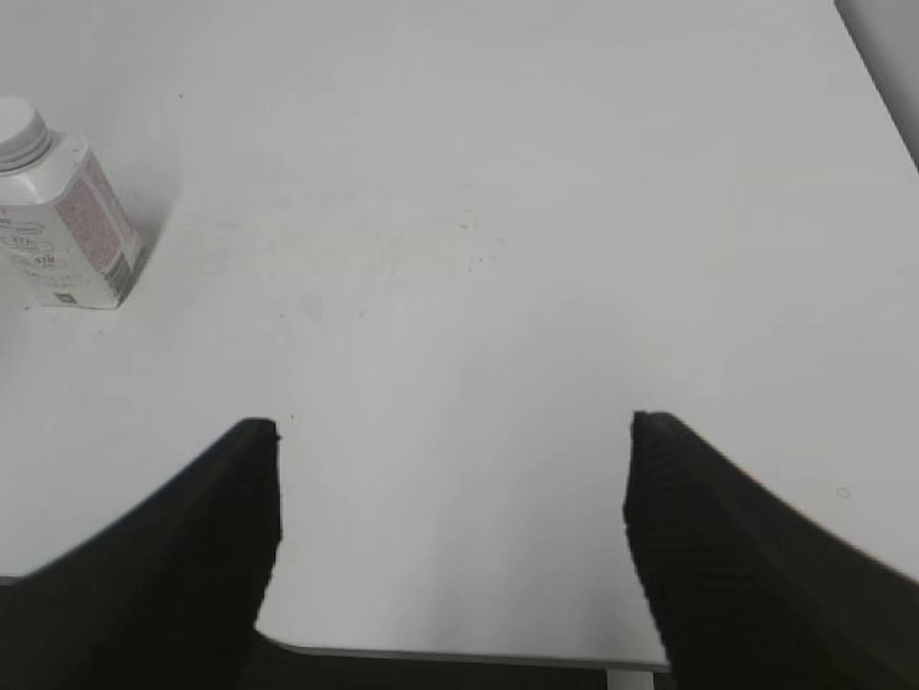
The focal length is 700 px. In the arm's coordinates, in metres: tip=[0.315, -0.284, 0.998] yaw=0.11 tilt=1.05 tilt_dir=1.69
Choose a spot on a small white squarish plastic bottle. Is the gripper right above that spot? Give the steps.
Small white squarish plastic bottle: at (68, 236)
Where the gripper would land: (461, 689)
Offset right in the picture ≈ -0.207 m
Offset up in the picture ≈ 0.215 m
Picture right, in the arm's axes = (cos(yaw), sin(yaw)) = (cos(0.11), sin(0.11)) = (0.994, 0.110)
Picture up, in the arm's axes = (-sin(yaw), cos(yaw)) = (-0.110, 0.994)
Move = offset right × picture right + offset up × picture up = -0.207 × (0.994, 0.110) + 0.215 × (-0.110, 0.994) = (-0.229, 0.191) m
Goal = tip + move = (0.315, -0.284) + (-0.229, 0.191) = (0.086, -0.093) m
Distance to move = √((-0.229)² + 0.191²) = 0.298 m
Lined up (within 0.02 m)? 0.298 ≥ 0.02, so no
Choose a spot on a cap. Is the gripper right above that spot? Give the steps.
Cap: at (23, 132)
Where the gripper would land: (461, 689)
Offset right in the picture ≈ -0.211 m
Offset up in the picture ≈ 0.236 m
Picture right, in the arm's axes = (cos(yaw), sin(yaw)) = (cos(0.11), sin(0.11)) = (0.994, 0.110)
Picture up, in the arm's axes = (-sin(yaw), cos(yaw)) = (-0.110, 0.994)
Move = offset right × picture right + offset up × picture up = -0.211 × (0.994, 0.110) + 0.236 × (-0.110, 0.994) = (-0.236, 0.211) m
Goal = tip + move = (0.315, -0.284) + (-0.236, 0.211) = (0.079, -0.073) m
Distance to move = √((-0.236)² + 0.211²) = 0.317 m
Lined up (within 0.02 m)? 0.317 ≥ 0.02, so no
